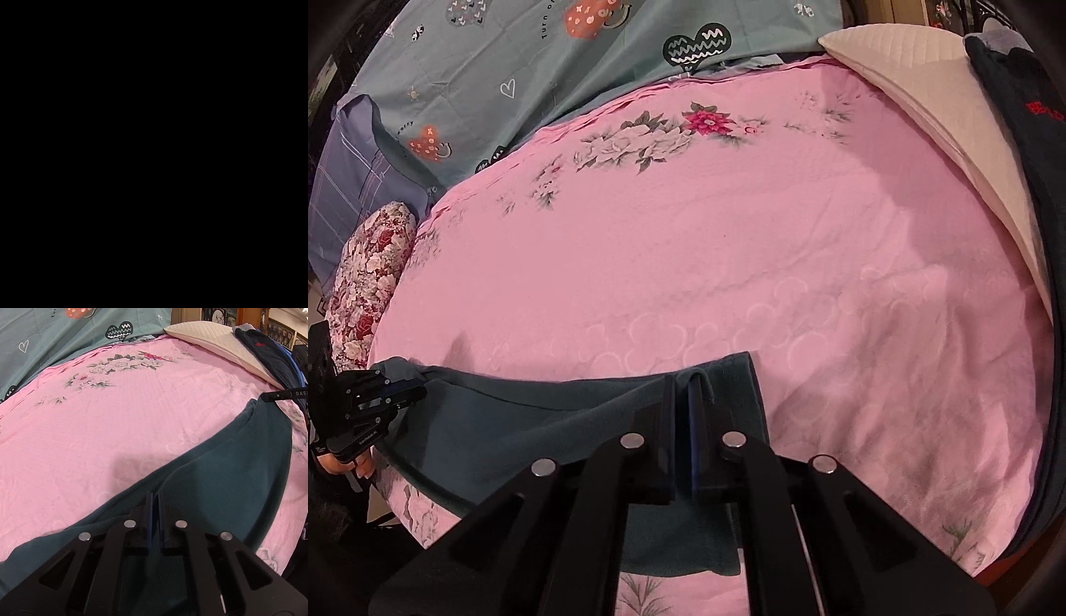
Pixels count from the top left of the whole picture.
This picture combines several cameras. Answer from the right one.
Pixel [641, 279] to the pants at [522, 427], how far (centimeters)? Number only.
14
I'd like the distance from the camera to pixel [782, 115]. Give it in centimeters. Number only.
35
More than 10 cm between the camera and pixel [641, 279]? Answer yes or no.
yes
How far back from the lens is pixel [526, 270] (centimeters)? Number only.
28
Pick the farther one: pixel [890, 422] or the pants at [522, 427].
pants at [522, 427]
